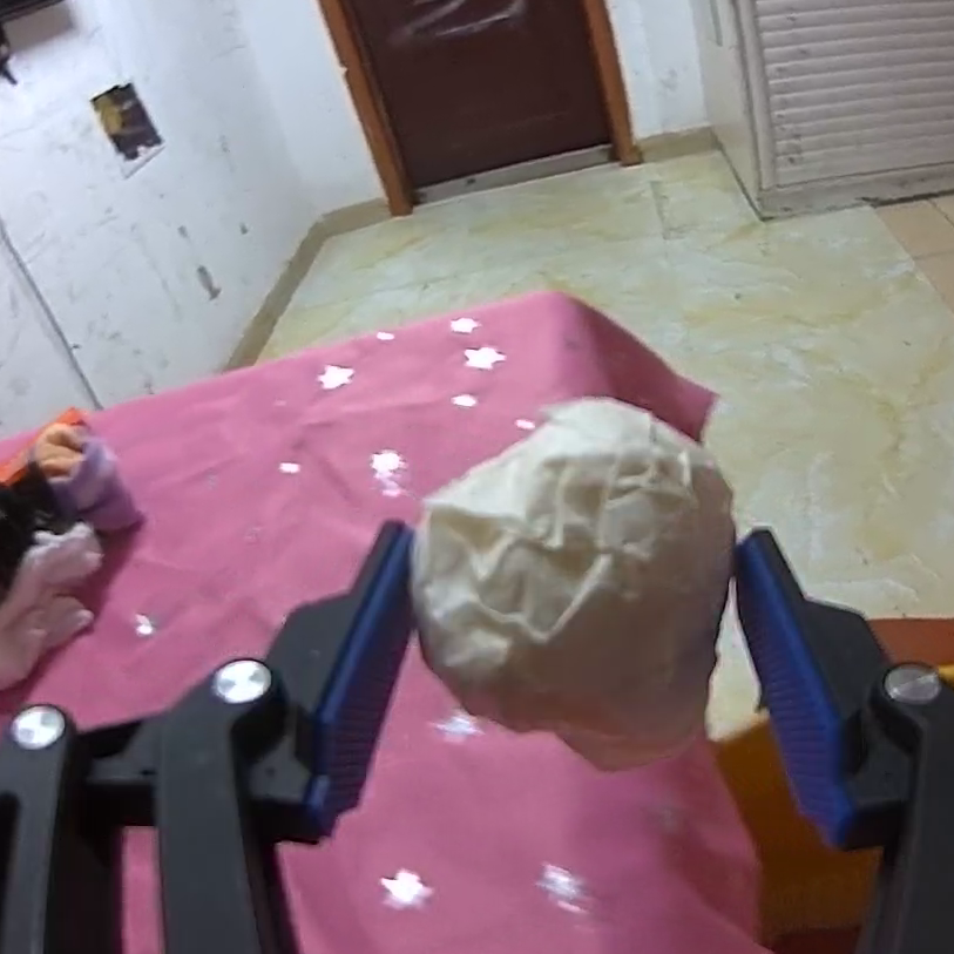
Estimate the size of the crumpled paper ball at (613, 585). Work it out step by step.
Real span: about 4.6 cm
Edge pixels: (413, 551), (725, 604)
Apparent span = sqrt((725 - 413)^2 + (604 - 551)^2) = 316 px
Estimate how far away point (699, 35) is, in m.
1.977
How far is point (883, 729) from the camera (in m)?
0.070
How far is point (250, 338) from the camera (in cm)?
191.8
